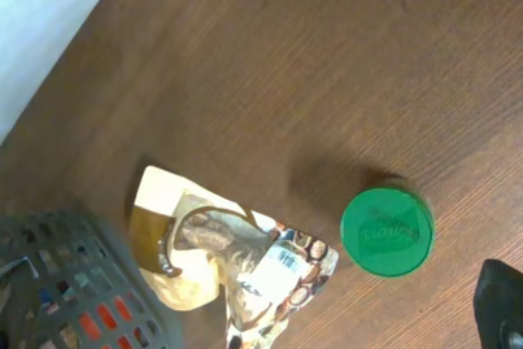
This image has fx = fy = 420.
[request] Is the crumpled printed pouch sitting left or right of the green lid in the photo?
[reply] Left.
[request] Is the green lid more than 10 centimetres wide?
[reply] No.
